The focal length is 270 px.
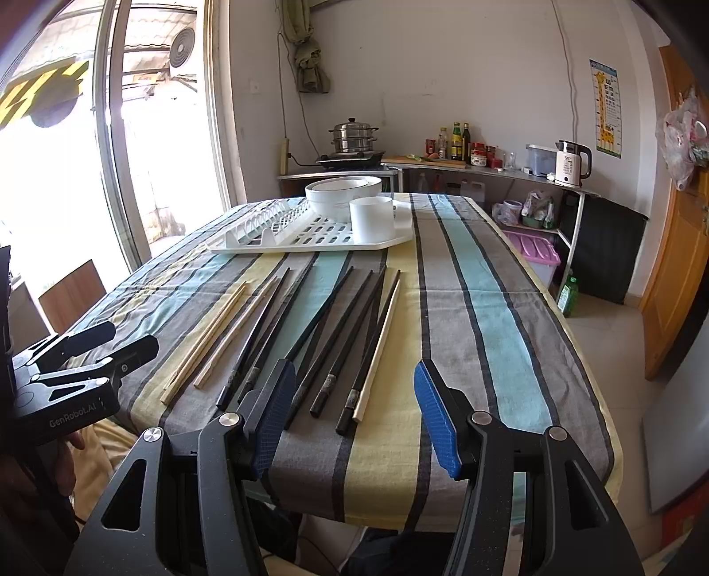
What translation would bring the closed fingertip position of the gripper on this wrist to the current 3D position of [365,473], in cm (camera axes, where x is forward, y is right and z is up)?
(1.2, 0.6, -7.1)

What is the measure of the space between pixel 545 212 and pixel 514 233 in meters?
0.248

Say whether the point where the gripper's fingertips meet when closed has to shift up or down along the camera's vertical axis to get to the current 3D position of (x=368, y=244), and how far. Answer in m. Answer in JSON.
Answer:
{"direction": "up", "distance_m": 0.111}

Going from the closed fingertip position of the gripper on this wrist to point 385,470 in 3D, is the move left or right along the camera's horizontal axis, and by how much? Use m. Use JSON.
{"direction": "right", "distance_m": 0.019}

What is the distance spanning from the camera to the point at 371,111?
4.858 feet

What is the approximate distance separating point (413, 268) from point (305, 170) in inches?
55.58

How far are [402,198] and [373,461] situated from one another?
0.652m

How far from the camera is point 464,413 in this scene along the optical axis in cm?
7.9

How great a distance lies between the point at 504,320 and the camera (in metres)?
0.252

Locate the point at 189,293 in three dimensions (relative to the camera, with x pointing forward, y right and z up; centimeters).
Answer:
(34.0, -23.3, 0.5)

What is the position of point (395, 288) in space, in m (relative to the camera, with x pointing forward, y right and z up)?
(0.307, 0.047, 0.010)

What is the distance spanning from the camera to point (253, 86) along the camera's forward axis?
1.093 metres

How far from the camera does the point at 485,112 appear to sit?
4.041ft

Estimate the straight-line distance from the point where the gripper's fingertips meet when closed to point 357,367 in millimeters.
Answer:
91

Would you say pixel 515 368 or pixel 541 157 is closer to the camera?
pixel 515 368

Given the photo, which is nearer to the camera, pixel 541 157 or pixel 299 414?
pixel 299 414

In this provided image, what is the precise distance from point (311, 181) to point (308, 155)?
30.4cm

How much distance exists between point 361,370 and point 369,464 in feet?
0.263

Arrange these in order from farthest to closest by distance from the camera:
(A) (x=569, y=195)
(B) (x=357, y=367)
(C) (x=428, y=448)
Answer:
(A) (x=569, y=195) > (B) (x=357, y=367) > (C) (x=428, y=448)

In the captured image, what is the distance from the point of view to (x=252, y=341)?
0.247 meters

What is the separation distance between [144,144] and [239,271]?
2640mm

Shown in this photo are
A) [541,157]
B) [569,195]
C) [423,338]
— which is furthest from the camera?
[569,195]

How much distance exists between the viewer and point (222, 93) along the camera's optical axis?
1.007 meters

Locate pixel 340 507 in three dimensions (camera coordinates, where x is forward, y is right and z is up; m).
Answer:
(0.137, -0.008, -0.134)

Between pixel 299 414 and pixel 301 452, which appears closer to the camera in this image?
pixel 301 452

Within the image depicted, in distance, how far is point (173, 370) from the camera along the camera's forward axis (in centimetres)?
21.7

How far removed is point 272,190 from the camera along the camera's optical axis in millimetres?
1475
